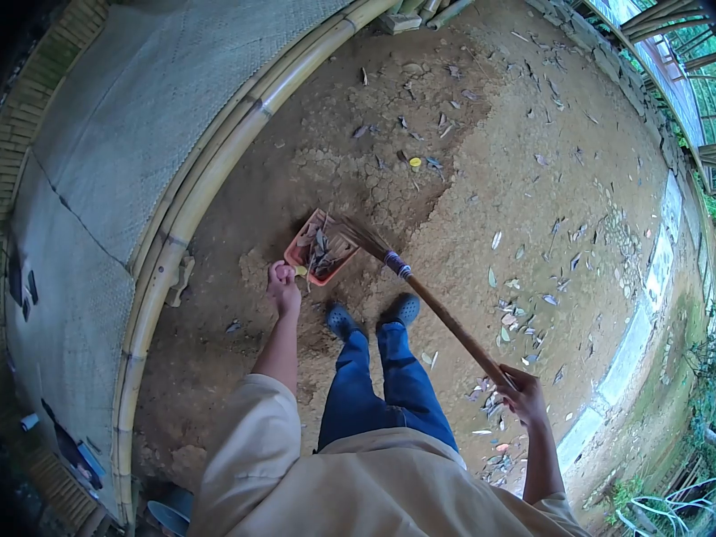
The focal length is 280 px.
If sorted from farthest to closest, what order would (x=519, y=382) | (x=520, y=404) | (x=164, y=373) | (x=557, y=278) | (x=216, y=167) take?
(x=557, y=278)
(x=164, y=373)
(x=216, y=167)
(x=519, y=382)
(x=520, y=404)

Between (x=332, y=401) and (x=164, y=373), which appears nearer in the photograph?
(x=332, y=401)

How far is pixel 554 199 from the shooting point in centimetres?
133.5

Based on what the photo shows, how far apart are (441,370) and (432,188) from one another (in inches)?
37.57

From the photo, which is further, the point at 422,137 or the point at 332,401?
the point at 422,137

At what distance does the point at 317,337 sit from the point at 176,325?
78.2 centimetres

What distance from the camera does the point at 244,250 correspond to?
1.27 meters

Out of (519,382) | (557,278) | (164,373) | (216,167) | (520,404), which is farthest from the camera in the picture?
(557,278)

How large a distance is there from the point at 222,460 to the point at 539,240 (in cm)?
171.4

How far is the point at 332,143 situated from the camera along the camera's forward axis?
127.2cm

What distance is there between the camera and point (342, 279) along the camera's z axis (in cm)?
129.4

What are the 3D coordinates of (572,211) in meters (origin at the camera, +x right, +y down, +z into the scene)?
(1.388, -0.384, 1.368)

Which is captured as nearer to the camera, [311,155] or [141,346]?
[141,346]

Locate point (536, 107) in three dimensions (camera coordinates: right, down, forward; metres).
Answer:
(1.139, -1.068, 1.287)

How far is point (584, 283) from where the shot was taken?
1388 millimetres

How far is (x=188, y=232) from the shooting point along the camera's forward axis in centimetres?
67.2

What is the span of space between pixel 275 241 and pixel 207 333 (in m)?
0.61

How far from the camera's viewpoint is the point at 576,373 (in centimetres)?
145.8

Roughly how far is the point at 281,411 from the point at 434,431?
376 mm

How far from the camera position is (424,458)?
35.0 centimetres

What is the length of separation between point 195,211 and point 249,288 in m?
0.68

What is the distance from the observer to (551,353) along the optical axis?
1.40 meters

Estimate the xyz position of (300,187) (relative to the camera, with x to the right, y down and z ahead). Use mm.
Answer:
(-282, -392, 1278)
